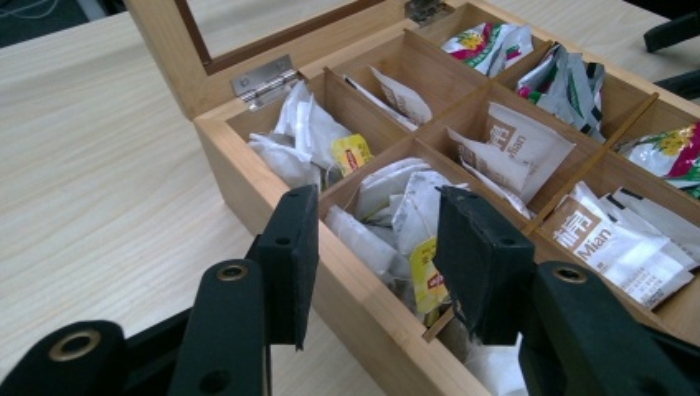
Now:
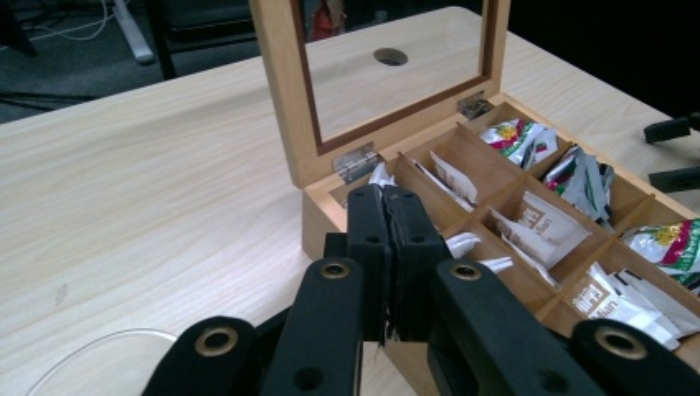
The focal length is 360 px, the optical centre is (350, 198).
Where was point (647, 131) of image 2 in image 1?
[648, 36]
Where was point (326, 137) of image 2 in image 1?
[215, 51]
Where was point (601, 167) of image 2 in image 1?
[589, 67]
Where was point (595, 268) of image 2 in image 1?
[581, 189]
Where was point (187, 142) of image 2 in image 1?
[93, 93]
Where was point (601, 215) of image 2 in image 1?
[588, 122]
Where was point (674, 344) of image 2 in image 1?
[686, 277]
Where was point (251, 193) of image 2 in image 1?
[167, 145]
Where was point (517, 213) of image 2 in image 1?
[484, 134]
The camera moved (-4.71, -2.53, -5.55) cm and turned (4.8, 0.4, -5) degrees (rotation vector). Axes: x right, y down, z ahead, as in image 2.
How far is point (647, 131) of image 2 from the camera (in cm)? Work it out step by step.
In image 1: (648, 36)
Lens distortion: small
Without the rotation = (648, 36) rotated by (-4.8, -0.4, 5) degrees = (646, 97)
Parallax in y = 97 - 131 = -34 px
Pixels from centre = 97 - 198 = -101 px
Depth = (focal length * move down - pixels from centre * move ahead) / parallax = (360 * (-2.53) - (-101) * (-5.55)) / (-34) = (-910.8 - 560.55) / (-34) = -1471.35 / (-34) = 43.3 cm
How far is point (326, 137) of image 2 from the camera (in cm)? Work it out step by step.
In image 1: (215, 51)
Lens distortion: small
Without the rotation = (215, 51) rotated by (-4.8, -0.4, 5) degrees = (228, 74)
Parallax in x = 228 - 326 = -98 px
Pixels from centre = 228 - 350 = -122 px
Depth = (focal length * move right - pixels from centre * move ahead) / parallax = (360 * (-4.71) - (-122) * (-5.55)) / (-98) = (-1695.6 - 677.1) / (-98) = -2372.7 / (-98) = 24.2 cm
